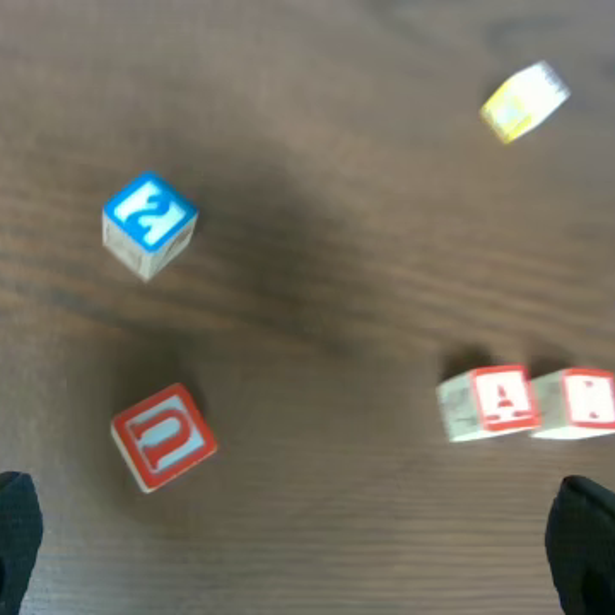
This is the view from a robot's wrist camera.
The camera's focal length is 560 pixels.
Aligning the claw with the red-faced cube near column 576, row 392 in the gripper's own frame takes 14.2 centimeters right and 8.4 centimeters down.
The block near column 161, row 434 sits 12.3 centimeters from the gripper's fingertips.
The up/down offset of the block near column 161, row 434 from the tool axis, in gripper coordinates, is 6.2 centimeters down.
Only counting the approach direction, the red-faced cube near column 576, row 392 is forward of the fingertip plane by 15.5 centimeters.
